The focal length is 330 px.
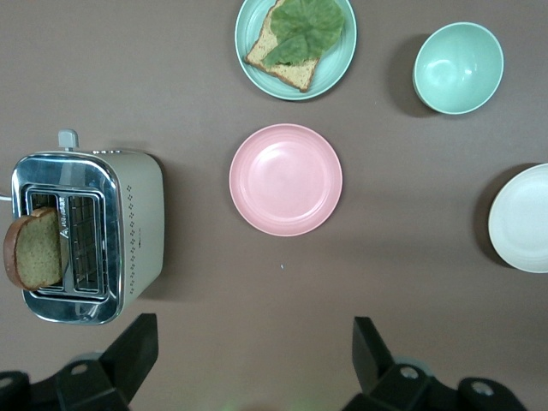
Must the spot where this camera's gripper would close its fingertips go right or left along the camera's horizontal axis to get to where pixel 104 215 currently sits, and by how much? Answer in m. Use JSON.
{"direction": "left", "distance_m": 0.225}

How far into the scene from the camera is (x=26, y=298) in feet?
1.544

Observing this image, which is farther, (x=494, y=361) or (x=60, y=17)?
(x=494, y=361)

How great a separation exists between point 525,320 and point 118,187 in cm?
75.1

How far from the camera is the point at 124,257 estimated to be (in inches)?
18.55

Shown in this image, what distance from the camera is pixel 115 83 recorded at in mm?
586

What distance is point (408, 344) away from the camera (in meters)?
0.648

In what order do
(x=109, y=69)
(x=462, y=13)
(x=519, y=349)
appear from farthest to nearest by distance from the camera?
(x=519, y=349)
(x=109, y=69)
(x=462, y=13)

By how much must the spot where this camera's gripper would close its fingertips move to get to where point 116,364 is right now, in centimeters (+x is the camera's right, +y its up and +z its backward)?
(-4.6, 0.8, 4.9)

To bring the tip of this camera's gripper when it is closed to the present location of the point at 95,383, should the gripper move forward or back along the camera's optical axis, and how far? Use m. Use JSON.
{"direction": "back", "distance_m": 0.068}

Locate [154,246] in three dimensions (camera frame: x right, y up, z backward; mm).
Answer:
(-214, -65, -580)

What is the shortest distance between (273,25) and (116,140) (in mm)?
344

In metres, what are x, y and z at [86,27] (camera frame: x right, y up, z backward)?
(-0.329, 0.314, -0.570)

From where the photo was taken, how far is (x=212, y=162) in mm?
606

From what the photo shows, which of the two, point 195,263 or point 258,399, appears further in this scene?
point 258,399

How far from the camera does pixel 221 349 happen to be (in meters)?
0.673

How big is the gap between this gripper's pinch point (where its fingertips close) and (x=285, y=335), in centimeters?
53.0

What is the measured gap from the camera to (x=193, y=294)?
0.654 m

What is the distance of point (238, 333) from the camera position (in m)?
0.664

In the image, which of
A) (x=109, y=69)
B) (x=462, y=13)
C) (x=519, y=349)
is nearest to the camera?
(x=462, y=13)

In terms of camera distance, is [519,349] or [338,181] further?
[519,349]

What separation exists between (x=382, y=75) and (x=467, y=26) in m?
0.136

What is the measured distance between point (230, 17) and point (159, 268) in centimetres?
46.1

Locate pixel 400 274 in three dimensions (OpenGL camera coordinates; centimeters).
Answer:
(23.3, -12.3, -62.3)

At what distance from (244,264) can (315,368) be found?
261mm

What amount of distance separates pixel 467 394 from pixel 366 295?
565 mm

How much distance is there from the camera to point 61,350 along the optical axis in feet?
2.264
